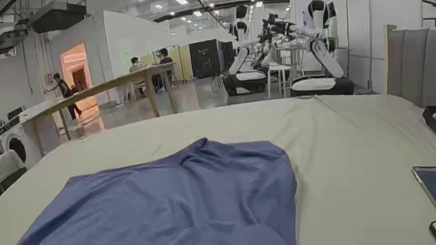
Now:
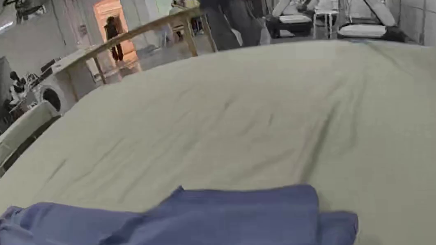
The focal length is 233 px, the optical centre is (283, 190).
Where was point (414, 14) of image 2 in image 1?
[361, 63]
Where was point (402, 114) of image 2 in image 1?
[348, 164]
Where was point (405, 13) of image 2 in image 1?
[353, 63]
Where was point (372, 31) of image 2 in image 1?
[322, 84]
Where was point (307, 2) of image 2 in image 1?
[261, 59]
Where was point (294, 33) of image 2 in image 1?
[250, 90]
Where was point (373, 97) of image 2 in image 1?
[322, 151]
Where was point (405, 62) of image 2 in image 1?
[351, 114]
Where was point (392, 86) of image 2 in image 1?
[339, 139]
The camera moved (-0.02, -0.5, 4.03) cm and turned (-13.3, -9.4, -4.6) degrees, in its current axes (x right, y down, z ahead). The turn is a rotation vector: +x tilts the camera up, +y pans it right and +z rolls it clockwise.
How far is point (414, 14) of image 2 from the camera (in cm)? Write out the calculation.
In image 1: (361, 63)
Lens distortion: too large to triangulate
Estimated depth ~ 233.9 cm
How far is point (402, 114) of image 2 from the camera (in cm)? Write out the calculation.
In image 1: (348, 164)
Lens distortion: too large to triangulate
Estimated depth ~ 36.7 cm
